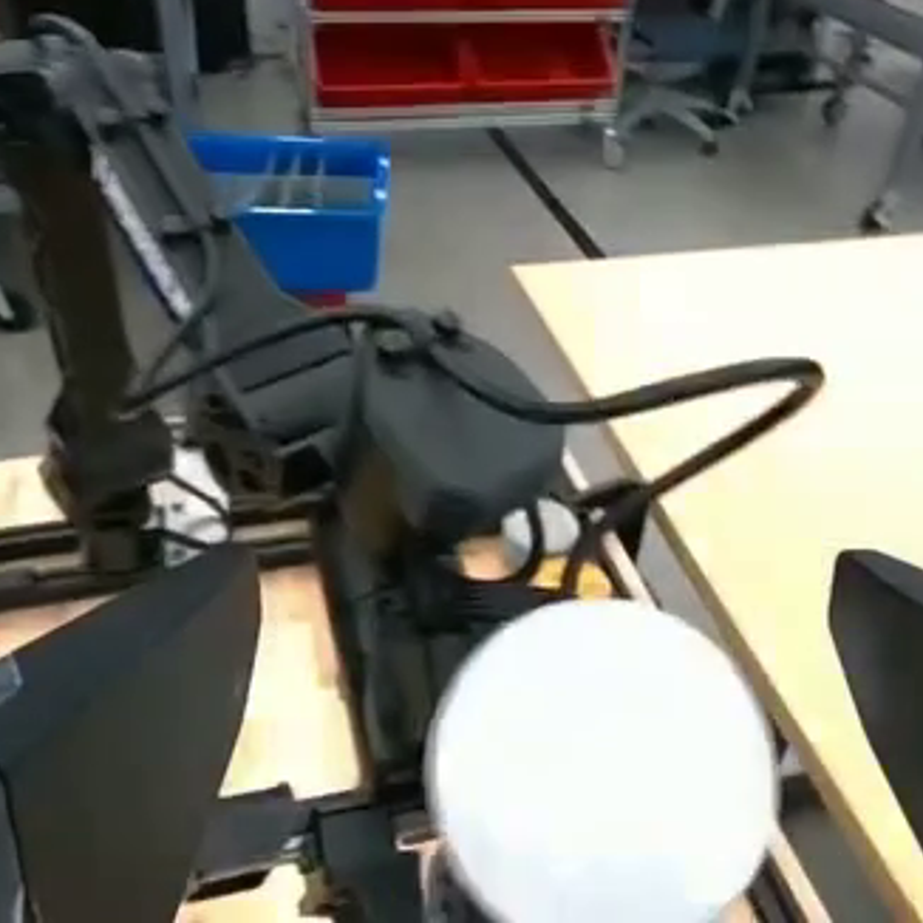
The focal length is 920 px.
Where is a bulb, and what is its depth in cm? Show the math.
Position in the image: (601, 726)
Opposite edges: (426, 761), (777, 761)
Apparent span = 777 - 426 = 351 px
True span ≈ 6.0 cm
Depth = focal length * true span / apparent span = 920 * 6.0 / 351 = 15.7 cm
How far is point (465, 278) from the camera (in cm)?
287.7
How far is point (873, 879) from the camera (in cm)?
56.0
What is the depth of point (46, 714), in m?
0.064
